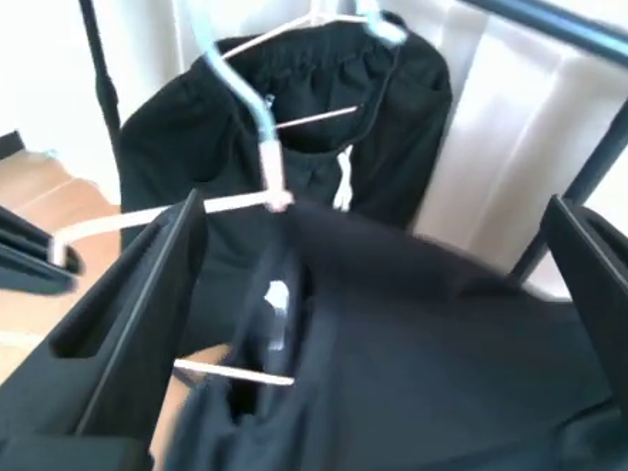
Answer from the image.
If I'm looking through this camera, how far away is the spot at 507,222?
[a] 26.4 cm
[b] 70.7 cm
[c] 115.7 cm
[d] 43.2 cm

b

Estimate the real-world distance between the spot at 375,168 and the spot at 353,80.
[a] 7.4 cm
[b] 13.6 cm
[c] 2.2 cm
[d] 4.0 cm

b

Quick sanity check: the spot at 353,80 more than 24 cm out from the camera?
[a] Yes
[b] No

a

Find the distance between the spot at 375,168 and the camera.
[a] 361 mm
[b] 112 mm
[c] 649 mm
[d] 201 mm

c

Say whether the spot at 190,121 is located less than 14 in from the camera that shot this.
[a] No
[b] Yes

a

